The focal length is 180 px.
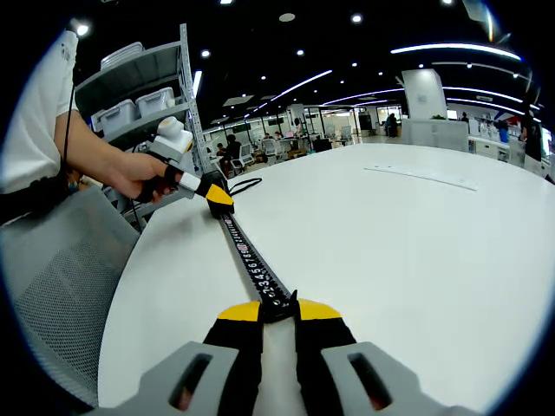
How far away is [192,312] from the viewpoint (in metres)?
0.133

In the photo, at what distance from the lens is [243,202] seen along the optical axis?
0.389 m

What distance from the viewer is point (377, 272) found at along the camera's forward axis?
0.440ft

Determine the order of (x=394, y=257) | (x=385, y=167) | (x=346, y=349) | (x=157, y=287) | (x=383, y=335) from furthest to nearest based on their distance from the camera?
(x=385, y=167) > (x=157, y=287) > (x=394, y=257) > (x=383, y=335) > (x=346, y=349)

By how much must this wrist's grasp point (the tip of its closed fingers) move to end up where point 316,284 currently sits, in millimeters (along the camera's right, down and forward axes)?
(26, -3, 16)

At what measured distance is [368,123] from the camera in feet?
16.334

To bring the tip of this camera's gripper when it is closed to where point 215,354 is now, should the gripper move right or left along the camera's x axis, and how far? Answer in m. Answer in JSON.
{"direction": "left", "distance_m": 0.028}

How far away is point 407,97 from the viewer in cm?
326.5

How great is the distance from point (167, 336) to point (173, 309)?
0.033 meters

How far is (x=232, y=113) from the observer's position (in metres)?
5.149

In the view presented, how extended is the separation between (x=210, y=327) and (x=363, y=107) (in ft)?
22.716

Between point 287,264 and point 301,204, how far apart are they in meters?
0.147

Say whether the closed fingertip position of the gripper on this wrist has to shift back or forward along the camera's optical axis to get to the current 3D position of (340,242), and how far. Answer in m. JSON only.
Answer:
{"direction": "forward", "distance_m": 0.062}

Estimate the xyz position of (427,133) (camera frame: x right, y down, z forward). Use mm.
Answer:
(791, -435, 671)

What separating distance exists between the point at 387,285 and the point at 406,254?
0.045 m

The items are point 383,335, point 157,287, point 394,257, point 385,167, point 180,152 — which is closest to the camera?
point 383,335

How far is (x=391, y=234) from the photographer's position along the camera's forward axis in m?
0.173

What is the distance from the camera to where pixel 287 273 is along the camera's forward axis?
16.3 centimetres

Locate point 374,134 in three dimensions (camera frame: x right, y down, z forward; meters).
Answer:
(3.121, -2.637, 5.117)

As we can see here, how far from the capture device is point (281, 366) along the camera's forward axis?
0.270 ft

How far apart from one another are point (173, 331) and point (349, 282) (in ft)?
0.512

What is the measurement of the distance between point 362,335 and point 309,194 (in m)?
0.279

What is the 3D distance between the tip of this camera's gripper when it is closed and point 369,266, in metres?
0.078

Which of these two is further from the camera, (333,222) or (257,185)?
(257,185)

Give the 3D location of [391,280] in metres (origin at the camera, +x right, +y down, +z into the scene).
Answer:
(0.090, 0.053, 0.121)

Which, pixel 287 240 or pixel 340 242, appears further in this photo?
pixel 287 240
